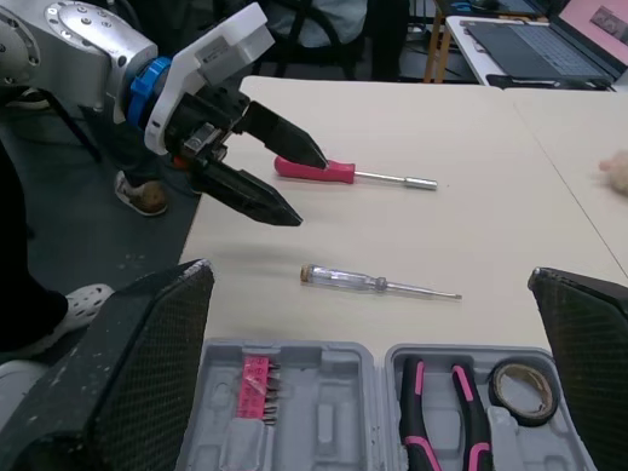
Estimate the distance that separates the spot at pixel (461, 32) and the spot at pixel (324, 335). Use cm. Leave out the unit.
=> 111.0
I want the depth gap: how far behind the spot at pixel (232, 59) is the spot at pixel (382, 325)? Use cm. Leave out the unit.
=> 7.3
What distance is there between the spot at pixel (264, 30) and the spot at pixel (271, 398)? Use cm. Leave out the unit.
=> 22.2
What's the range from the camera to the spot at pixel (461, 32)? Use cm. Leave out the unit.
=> 120.4
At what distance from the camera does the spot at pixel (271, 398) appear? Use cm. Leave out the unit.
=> 29.9
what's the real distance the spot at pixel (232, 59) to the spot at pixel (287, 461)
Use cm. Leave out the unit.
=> 23.3
